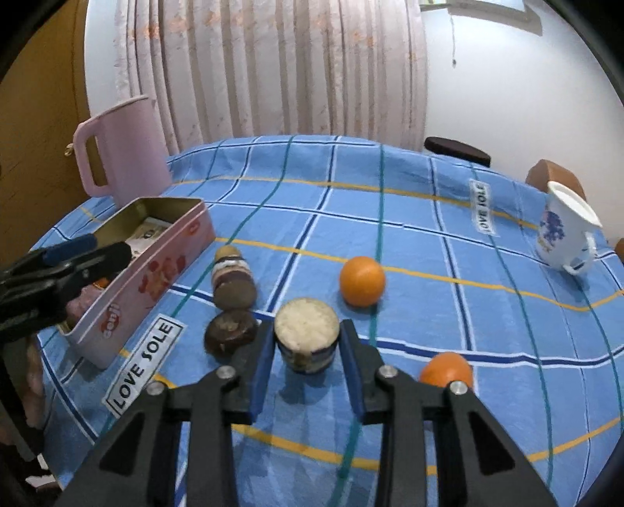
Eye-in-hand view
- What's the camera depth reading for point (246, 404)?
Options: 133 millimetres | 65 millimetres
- 65 millimetres
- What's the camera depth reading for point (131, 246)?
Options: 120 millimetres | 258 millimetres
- 258 millimetres
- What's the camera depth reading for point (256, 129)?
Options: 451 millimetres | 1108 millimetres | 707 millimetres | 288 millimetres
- 1108 millimetres
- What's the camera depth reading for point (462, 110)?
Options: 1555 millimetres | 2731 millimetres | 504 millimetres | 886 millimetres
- 1555 millimetres
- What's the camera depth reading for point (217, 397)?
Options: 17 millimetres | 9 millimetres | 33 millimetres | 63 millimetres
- 63 millimetres
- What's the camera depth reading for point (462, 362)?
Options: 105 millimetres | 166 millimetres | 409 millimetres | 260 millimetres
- 105 millimetres
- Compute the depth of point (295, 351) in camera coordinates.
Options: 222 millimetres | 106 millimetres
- 106 millimetres
